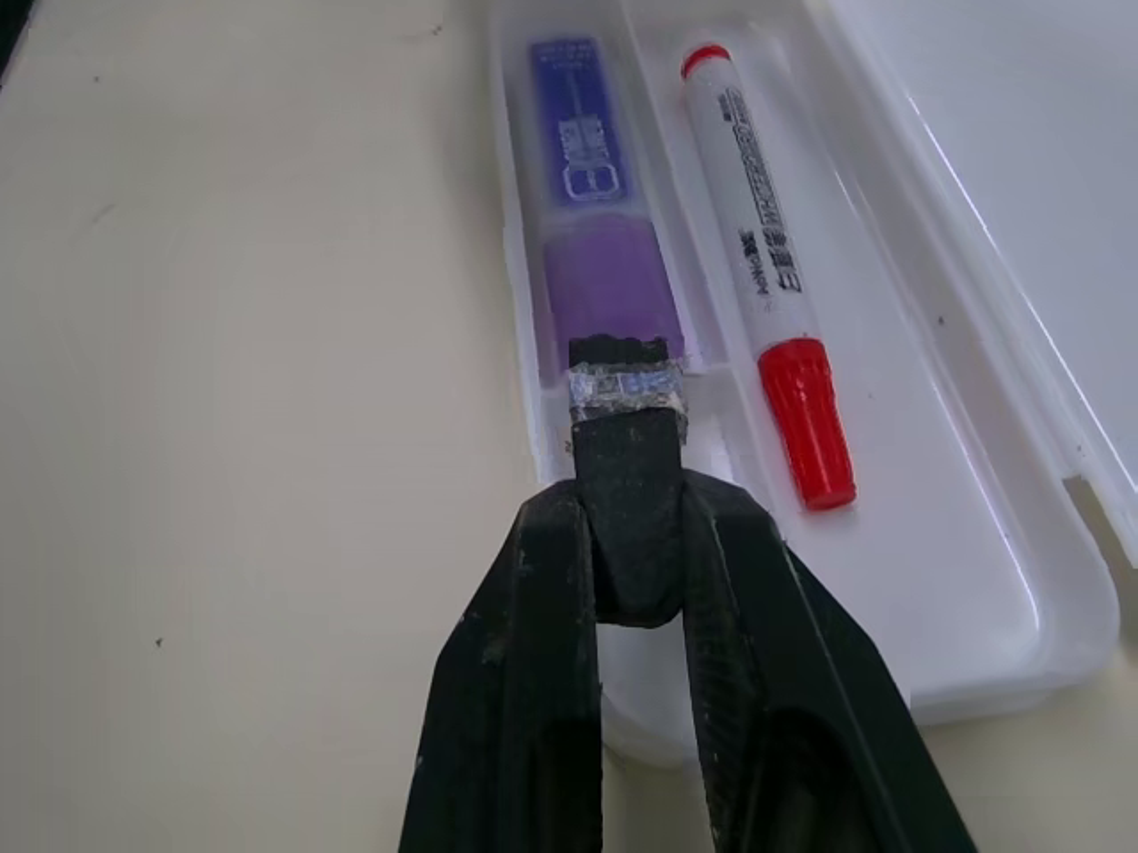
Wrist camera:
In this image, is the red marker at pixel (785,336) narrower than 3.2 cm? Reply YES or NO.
YES
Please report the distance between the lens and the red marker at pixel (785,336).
14.6 cm
